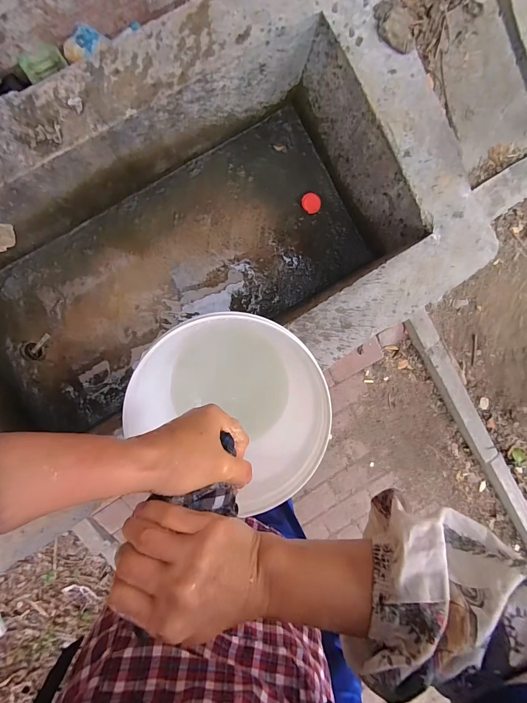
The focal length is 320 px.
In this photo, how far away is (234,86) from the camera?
67.7 cm

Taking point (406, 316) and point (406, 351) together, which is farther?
point (406, 351)

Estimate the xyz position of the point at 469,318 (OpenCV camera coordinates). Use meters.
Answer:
(0.758, -0.121, 1.187)

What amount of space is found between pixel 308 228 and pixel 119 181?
0.511 meters

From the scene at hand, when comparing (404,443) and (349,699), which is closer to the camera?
(349,699)

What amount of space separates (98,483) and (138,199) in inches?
34.59

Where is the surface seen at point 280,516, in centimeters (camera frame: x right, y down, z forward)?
(4.2, 42.0, 82.4)

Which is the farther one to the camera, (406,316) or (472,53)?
(472,53)

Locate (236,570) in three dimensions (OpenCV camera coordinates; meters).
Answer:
(-0.019, 0.150, 0.221)

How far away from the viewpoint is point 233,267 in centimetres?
93.9

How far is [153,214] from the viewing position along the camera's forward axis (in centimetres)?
90.6

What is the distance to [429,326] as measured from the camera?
1.086m

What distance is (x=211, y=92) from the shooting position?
653mm

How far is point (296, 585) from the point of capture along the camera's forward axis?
9.03 inches

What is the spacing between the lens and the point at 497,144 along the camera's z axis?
110.7 cm

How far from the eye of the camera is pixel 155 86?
0.586m

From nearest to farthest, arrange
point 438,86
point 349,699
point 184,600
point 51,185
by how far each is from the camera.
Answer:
point 184,600 < point 51,185 < point 349,699 < point 438,86

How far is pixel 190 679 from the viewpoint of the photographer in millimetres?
386

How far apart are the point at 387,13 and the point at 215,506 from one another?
2.882 feet

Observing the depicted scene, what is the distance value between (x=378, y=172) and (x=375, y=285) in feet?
0.872

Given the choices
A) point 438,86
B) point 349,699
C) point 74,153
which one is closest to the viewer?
point 74,153

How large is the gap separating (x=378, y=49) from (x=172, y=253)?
647 mm

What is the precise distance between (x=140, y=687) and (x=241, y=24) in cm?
101.5
